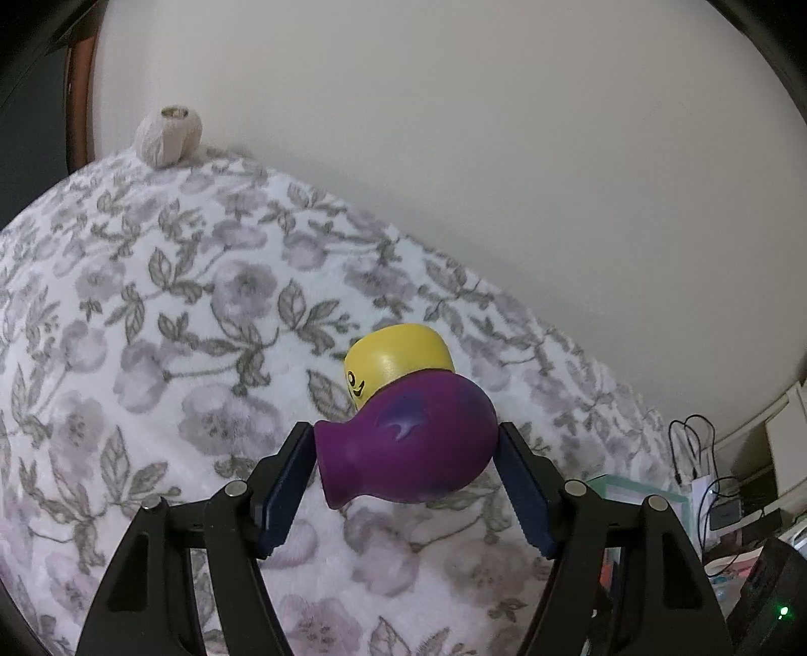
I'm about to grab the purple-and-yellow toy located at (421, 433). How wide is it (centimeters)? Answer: Looks like 6.2 cm.
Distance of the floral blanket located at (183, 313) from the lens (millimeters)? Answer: Looks like 207 mm.
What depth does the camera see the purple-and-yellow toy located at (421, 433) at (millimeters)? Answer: Maybe 91 mm.
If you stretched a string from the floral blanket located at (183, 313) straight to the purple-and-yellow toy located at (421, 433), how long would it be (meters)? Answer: Close to 0.225 m.
